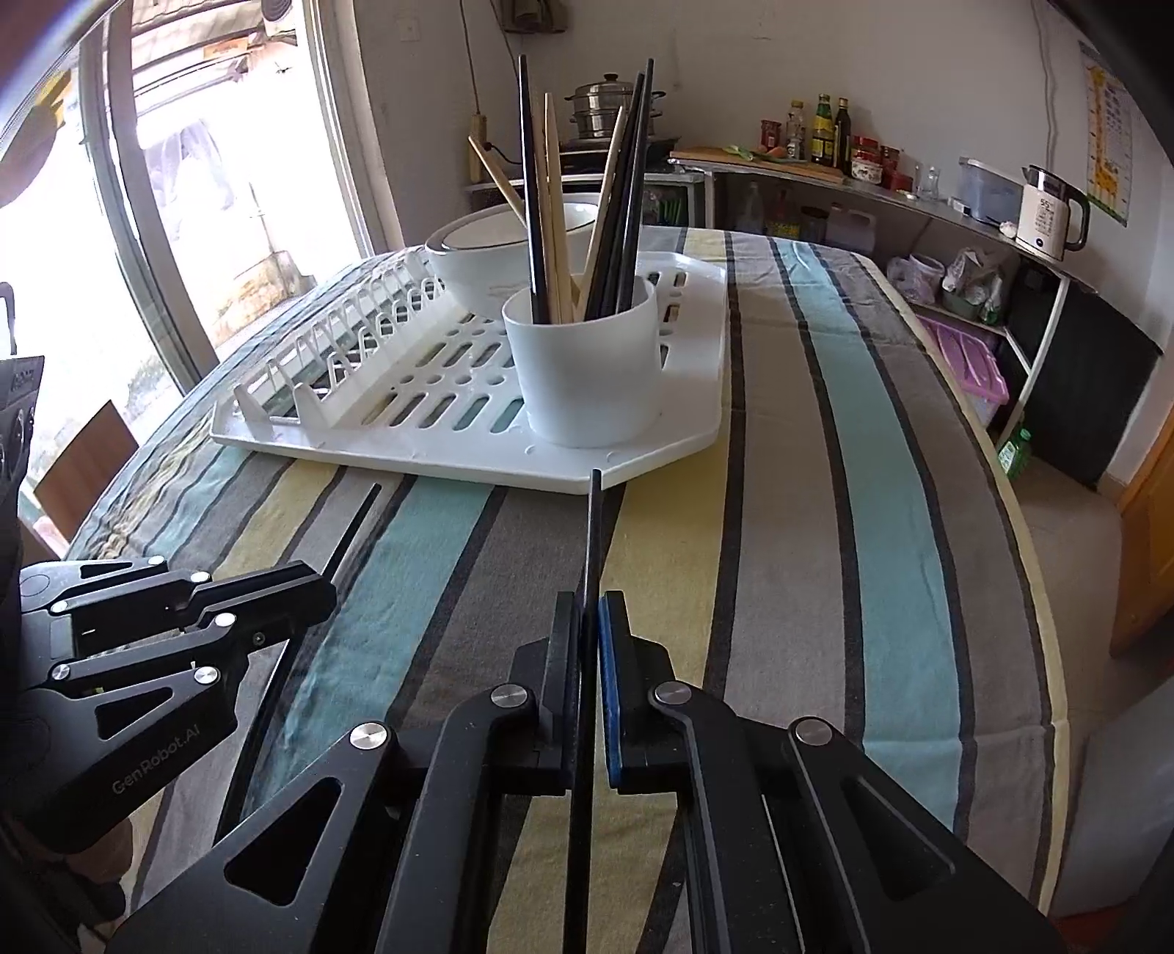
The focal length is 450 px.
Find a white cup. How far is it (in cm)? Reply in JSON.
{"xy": [588, 379], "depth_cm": 17.4}
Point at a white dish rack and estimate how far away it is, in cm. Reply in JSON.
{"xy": [397, 379], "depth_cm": 27.7}
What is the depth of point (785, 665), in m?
0.14
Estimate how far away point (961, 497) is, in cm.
16.9
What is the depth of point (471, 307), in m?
0.28
